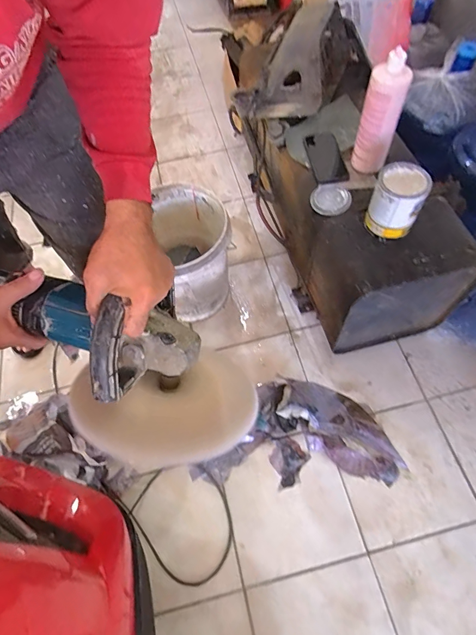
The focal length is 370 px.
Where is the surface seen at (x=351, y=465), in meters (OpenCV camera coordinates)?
(0.289, 0.380, 0.940)

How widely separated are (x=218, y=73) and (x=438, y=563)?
6.293 feet

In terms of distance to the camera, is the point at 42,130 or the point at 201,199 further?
the point at 201,199

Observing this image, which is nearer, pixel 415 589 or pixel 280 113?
pixel 415 589

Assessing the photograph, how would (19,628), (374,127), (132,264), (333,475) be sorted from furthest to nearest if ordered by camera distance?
(333,475)
(374,127)
(19,628)
(132,264)

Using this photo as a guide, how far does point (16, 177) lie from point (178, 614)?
92.1 centimetres

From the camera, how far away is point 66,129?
1.640 feet

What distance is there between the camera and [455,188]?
0.87 metres

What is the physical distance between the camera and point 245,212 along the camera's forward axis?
1379 millimetres

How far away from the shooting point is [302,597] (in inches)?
32.84

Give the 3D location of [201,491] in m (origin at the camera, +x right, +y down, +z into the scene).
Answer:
(-0.095, 0.448, 0.945)

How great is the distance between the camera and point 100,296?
0.39m

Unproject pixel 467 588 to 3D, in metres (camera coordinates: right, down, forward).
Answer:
(0.508, 0.603, 0.816)

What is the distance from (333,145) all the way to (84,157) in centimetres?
71.4

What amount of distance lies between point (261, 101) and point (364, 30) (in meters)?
0.48

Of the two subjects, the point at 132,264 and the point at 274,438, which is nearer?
the point at 132,264

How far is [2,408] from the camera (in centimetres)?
108.0

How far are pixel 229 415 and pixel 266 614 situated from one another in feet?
2.04

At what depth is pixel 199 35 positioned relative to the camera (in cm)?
175.9

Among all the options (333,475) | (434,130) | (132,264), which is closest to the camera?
(132,264)

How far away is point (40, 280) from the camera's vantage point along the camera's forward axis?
48.8 centimetres

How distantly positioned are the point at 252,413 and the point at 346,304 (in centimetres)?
41.6

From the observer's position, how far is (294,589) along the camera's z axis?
2.757 feet
